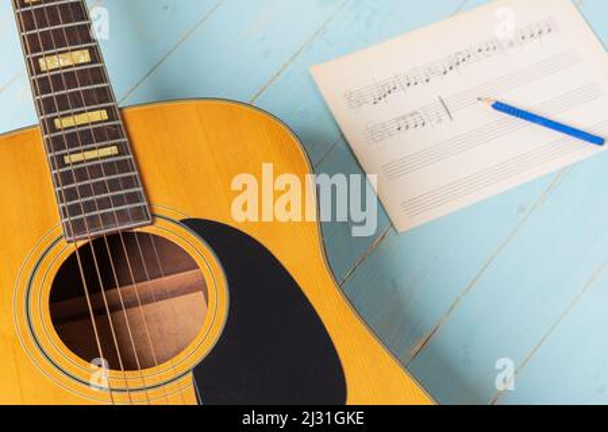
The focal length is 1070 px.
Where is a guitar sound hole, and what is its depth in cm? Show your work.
Pixel: (129, 301)
Endpoints: (50, 307), (207, 293)
Apparent size = √((207 - 50)² + (307 - 293)²) = 158 px
True size ≈ 10.1 cm
Distance from the camera = focal length · true size / apparent size = 1070 · 10.1 / 158 = 68.4 cm
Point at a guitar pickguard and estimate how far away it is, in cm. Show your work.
Pixel: (265, 332)
Endpoints: (219, 223), (295, 404)
Apparent size = √((295 - 219)² + (404 - 223)²) = 196 px
True size ≈ 12.1 cm
Distance from the camera = focal length · true size / apparent size = 1070 · 12.1 / 196 = 66.1 cm
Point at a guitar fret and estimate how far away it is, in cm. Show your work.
Pixel: (103, 196)
Endpoints: (60, 204), (142, 189)
Apparent size = √((142 - 60)² + (204 - 189)²) = 83 px
True size ≈ 5.4 cm
Distance from the camera = focal length · true size / apparent size = 1070 · 5.4 / 83 = 69.6 cm
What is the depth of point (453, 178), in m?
0.794
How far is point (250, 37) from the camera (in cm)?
84.5
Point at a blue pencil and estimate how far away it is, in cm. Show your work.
Pixel: (545, 122)
Endpoints: (480, 99), (604, 143)
Apparent size = √((604 - 480)² + (143 - 99)²) = 132 px
True size ≈ 9.9 cm
Distance from the camera = focal length · true size / apparent size = 1070 · 9.9 / 132 = 80.2 cm
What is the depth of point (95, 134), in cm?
69.7
